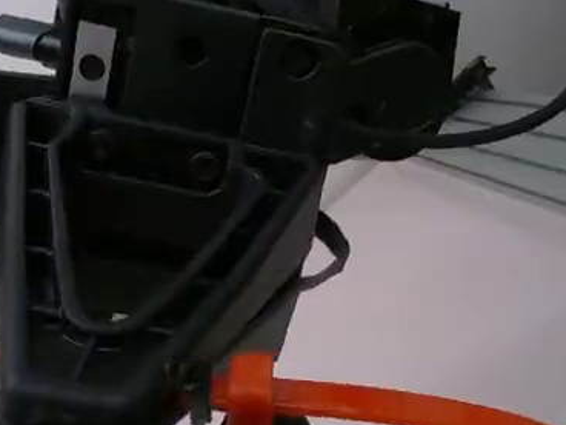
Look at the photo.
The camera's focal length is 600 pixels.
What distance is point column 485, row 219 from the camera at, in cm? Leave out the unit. 65.8
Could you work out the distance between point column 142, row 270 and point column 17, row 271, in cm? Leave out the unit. 4.1
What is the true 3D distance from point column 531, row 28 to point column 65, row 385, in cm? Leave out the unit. 100.5
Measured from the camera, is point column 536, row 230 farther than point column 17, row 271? Yes
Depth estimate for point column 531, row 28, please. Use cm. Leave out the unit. 93.1
